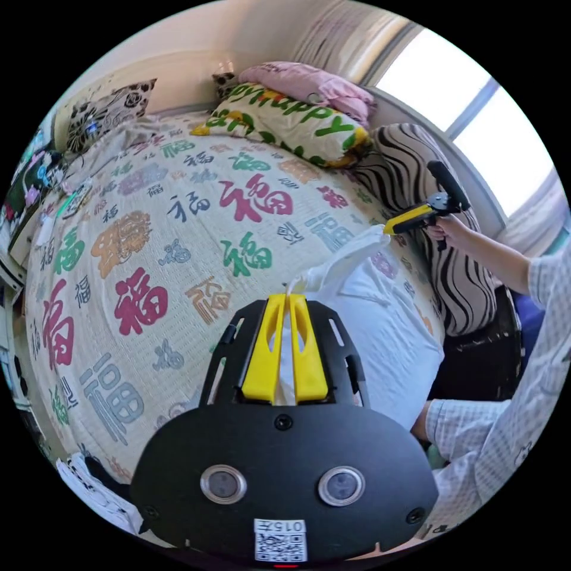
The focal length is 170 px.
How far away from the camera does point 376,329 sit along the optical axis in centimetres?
37.4

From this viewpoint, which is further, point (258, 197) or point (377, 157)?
point (377, 157)

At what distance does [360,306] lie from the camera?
0.38 m

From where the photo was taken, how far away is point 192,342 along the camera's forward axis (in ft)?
0.81

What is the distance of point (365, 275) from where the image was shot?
428 millimetres

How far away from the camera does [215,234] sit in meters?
0.33

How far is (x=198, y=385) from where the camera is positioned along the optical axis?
224 millimetres

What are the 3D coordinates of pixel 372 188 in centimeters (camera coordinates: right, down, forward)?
(42.7, -52.6, 69.1)

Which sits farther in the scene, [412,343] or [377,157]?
[377,157]

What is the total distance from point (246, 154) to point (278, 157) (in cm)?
13.1

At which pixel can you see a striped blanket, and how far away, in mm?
(416, 172), 429 mm

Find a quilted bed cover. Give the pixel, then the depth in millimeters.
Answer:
(148, 249), 272 millimeters

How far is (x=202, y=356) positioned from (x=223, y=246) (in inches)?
8.60

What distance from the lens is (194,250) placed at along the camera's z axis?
0.30 m

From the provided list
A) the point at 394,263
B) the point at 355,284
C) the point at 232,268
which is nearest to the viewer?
the point at 232,268

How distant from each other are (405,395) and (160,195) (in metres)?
0.86

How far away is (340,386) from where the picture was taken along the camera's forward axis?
0.201ft

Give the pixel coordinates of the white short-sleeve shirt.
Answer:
(380, 316)

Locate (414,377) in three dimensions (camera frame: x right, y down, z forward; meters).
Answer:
(0.367, 0.251, 0.364)

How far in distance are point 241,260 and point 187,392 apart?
0.867 ft
